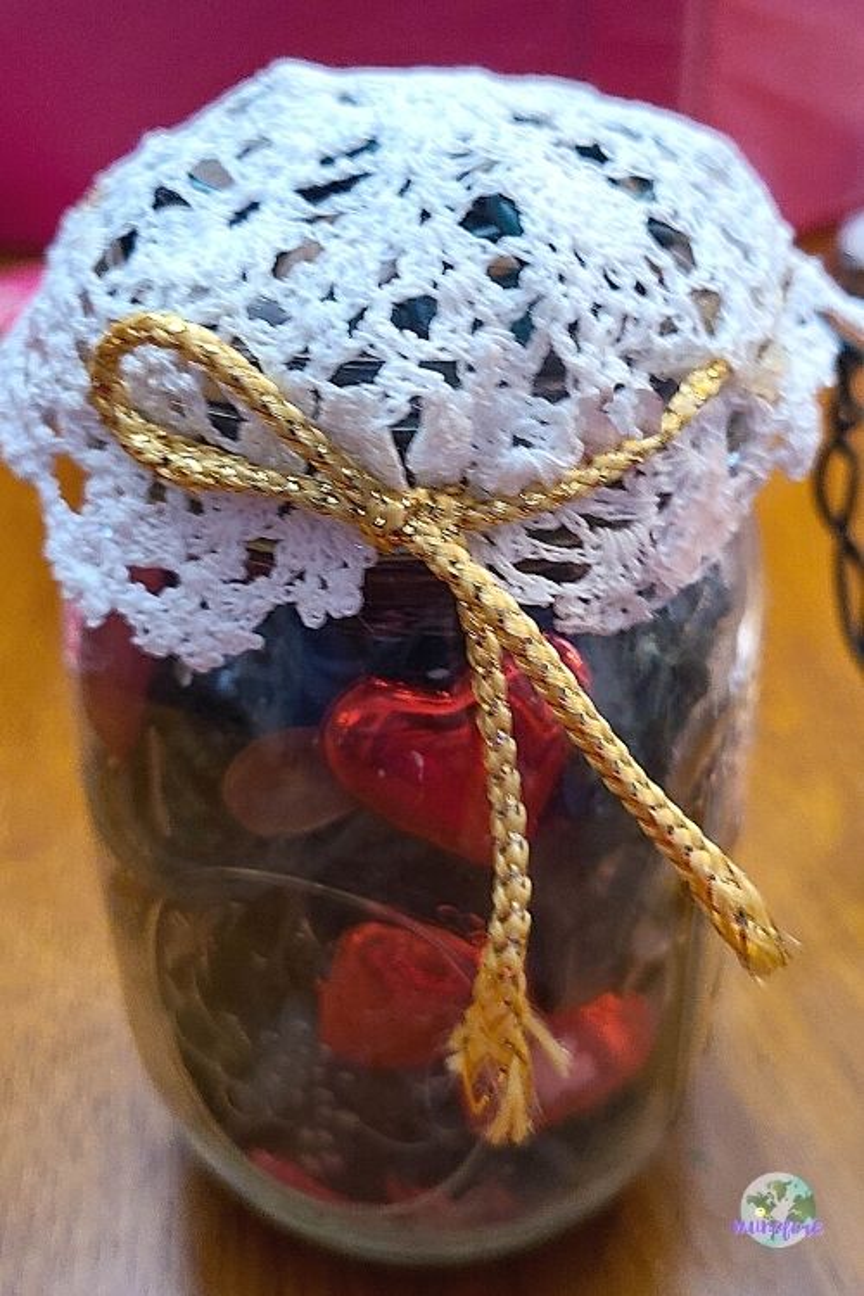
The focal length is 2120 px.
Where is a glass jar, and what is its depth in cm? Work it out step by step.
Location: (389, 902)
Edge pixels: (280, 1224), (534, 612)
Size in the image = √((534 - 280)² + (1224 - 612)²) = 663 px
Actual size ≈ 8.1 cm
Distance from the camera = focal length · actual size / size in the image = 2120 · 8.1 / 663 = 25.9 cm
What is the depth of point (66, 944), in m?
0.32
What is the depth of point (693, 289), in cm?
23.2
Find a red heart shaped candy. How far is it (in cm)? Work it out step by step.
Location: (441, 756)
Edge pixels: (327, 756), (565, 752)
Size in the image = √((565 - 327)² + (756 - 752)²) = 238 px
Actual size ≈ 2.7 cm
Distance from the camera = focal length · actual size / size in the image = 2120 · 2.7 / 238 = 24.1 cm
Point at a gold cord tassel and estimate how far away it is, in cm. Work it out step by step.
Location: (484, 636)
Edge pixels: (180, 318), (747, 968)
Size in the image = √((747 - 180)² + (968 - 318)²) = 863 px
Actual size ≈ 9.0 cm
Distance from the camera = focal length · actual size / size in the image = 2120 · 9.0 / 863 = 22.1 cm
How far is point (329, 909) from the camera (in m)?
0.26
